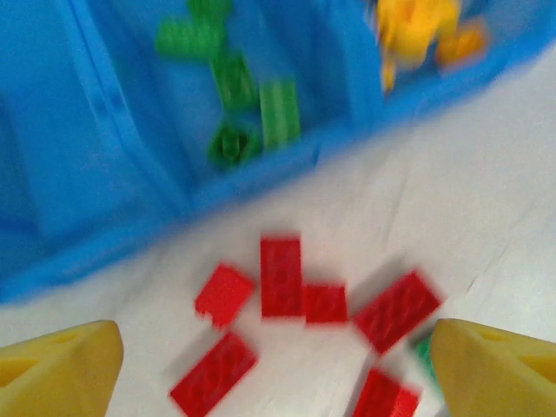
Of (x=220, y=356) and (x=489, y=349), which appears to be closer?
(x=489, y=349)

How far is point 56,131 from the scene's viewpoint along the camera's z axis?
1.090ft

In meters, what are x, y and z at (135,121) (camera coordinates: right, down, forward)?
(-0.083, -0.054, 0.206)

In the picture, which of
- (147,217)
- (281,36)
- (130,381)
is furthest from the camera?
(281,36)

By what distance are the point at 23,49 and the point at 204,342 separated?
12.52 inches

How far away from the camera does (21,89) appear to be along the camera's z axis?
34.6 cm

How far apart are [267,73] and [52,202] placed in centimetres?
23.5

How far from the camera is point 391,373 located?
0.842 ft

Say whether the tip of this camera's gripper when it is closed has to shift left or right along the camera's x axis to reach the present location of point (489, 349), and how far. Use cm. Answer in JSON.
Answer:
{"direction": "right", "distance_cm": 4.5}

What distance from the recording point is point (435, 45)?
305 mm

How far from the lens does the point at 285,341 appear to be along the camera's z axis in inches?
10.63

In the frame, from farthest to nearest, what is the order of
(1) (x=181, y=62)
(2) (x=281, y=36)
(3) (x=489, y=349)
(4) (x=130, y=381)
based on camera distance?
(1) (x=181, y=62) > (2) (x=281, y=36) > (4) (x=130, y=381) > (3) (x=489, y=349)

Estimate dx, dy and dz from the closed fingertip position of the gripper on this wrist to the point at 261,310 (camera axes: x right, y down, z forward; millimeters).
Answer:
(-10, 40, 161)

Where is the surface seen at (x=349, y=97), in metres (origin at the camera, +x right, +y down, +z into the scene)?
(0.051, -0.075, 0.228)

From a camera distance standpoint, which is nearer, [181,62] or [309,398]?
[309,398]

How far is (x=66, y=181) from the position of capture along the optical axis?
319 mm

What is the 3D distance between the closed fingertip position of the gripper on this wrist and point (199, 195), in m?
0.17

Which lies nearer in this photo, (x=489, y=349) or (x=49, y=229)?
(x=489, y=349)

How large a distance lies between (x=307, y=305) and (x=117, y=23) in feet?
0.92

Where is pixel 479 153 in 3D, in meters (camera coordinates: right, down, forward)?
(0.177, -0.048, 0.289)

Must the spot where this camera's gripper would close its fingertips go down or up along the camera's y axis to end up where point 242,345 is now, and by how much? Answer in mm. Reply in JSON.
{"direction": "down", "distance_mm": 65}

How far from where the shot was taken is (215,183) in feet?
0.81

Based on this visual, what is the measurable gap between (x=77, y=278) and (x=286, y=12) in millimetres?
275

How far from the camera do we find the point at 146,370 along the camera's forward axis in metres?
0.28

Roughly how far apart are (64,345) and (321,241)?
0.748 feet

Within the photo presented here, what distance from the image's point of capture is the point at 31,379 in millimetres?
62

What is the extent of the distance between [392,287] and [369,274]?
0.088ft
